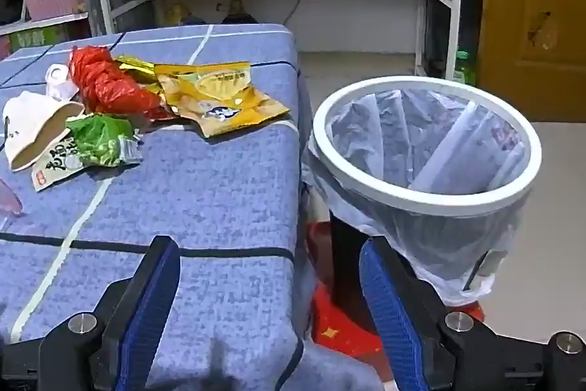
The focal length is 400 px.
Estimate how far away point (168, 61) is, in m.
0.532
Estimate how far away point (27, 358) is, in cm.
6.5
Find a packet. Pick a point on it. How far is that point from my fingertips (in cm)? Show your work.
Where the fingertips would meet: at (269, 256), depth ~ 12.9 cm
Packet: at (217, 96), depth ~ 40.4 cm
Ahead = object depth - fingertip depth = 40.4 - 12.9 = 27.5 cm
Right of the fingertips ~ -5.2 cm
Down from the fingertips ~ -8.9 cm
Distance = sqrt(ahead**2 + right**2 + down**2) = sqrt(27.5**2 + (-5.2)**2 + (-8.9)**2) = 29.4 cm
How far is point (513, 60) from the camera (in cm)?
104.1
